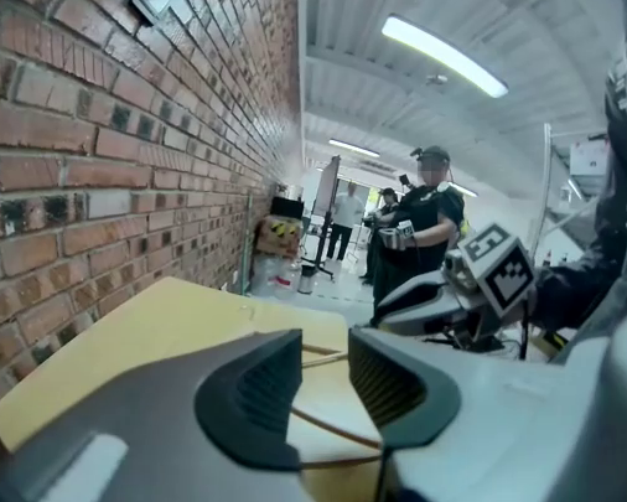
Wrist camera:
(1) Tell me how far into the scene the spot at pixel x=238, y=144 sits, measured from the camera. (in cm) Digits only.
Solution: 84.6
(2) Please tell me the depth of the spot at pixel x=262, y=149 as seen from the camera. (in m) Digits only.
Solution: 1.267
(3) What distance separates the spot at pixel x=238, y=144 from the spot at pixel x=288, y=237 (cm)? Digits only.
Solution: 100.5
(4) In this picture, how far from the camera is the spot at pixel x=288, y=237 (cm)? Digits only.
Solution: 174.6
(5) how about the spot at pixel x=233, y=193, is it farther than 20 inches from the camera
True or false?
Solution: True
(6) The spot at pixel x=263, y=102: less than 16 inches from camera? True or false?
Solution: False
